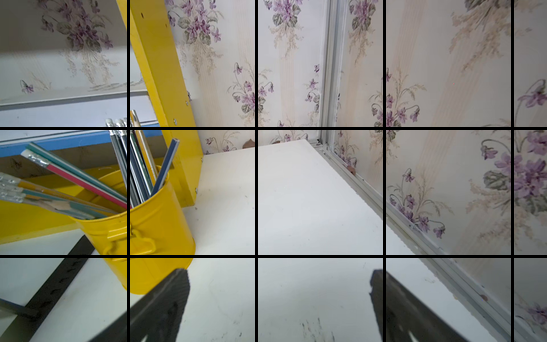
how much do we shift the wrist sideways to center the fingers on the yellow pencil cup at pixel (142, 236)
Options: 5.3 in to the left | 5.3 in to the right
5.3 in to the left

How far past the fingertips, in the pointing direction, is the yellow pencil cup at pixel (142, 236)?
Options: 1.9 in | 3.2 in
3.2 in

